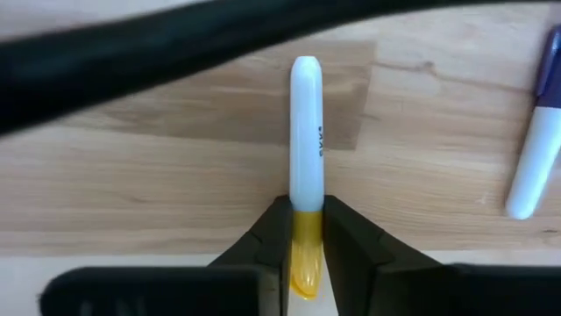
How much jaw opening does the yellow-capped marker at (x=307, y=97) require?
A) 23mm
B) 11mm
B
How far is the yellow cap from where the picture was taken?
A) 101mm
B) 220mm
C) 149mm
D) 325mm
A
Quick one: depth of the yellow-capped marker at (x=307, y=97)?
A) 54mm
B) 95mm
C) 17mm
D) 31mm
B
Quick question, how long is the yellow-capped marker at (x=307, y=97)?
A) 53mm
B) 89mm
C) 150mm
B
